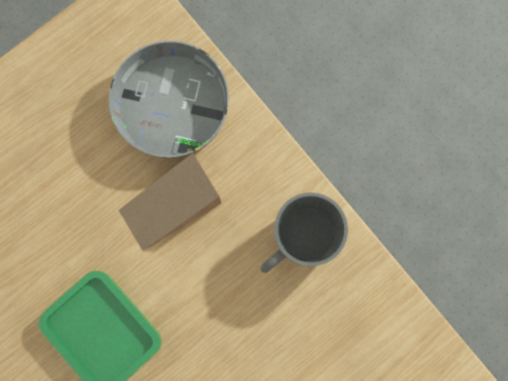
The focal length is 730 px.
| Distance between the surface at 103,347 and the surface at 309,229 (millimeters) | 251 |
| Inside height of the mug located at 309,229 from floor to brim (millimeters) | 55 |
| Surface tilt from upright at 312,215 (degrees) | 90 |
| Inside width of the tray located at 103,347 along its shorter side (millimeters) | 74 |
